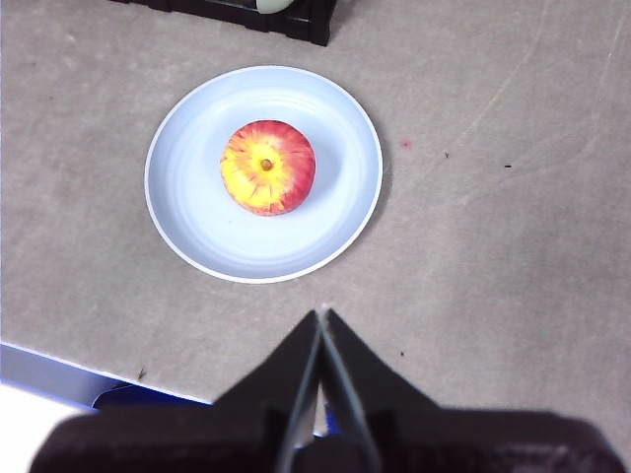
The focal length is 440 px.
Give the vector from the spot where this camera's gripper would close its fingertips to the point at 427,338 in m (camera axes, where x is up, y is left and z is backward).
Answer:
(-0.056, -0.082, -0.218)

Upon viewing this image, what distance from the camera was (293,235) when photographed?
1.248ft

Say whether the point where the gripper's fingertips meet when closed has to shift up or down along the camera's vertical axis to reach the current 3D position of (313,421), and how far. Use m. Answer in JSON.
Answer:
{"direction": "down", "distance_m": 0.021}

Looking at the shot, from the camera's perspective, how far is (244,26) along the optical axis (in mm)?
446

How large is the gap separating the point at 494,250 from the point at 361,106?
0.544 ft

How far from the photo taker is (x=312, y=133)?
16.09 inches

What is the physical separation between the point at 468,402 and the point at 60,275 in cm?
34.5

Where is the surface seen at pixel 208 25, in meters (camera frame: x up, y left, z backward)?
(0.211, 0.115, -0.449)

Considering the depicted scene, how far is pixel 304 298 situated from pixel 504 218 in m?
0.182

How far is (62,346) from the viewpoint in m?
0.358

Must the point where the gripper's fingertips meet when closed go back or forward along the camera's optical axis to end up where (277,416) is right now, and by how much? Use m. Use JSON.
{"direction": "back", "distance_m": 0.069}

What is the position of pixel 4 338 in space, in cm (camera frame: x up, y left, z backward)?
(-8.4, 25.8, -36.0)

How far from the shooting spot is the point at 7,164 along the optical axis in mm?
409

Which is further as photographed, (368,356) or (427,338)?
(427,338)

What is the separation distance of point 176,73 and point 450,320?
34.1 cm

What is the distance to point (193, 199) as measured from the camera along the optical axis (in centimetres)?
38.8

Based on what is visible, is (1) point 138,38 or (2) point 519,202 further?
(1) point 138,38

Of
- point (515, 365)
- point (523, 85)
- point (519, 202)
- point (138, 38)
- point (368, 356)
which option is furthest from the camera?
point (138, 38)

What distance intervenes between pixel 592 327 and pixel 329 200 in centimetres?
23.2

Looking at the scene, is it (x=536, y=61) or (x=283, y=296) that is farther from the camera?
(x=536, y=61)

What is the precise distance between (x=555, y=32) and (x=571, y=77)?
5.2 centimetres

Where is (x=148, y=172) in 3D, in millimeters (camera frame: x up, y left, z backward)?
(52, 146, -373)

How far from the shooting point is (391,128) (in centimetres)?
40.8

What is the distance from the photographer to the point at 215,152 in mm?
403

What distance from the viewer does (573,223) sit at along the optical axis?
37.4 centimetres

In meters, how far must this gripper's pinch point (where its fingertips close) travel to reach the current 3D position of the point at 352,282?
0.235

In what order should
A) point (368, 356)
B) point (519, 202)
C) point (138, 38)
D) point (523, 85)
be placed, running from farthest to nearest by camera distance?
point (138, 38), point (523, 85), point (519, 202), point (368, 356)
